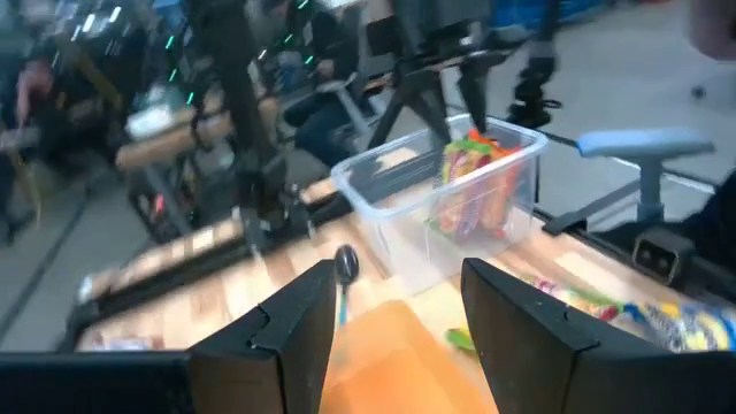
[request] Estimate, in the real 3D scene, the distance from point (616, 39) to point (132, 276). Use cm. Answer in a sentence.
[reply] distance from point (616, 39) to point (132, 276) is roughly 517.6 cm
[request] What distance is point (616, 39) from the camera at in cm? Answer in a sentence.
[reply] Measured from the camera, point (616, 39) is 417.2 cm away.
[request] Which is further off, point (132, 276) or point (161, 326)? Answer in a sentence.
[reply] Between point (132, 276) and point (161, 326), the object deeper in the scene is point (132, 276).
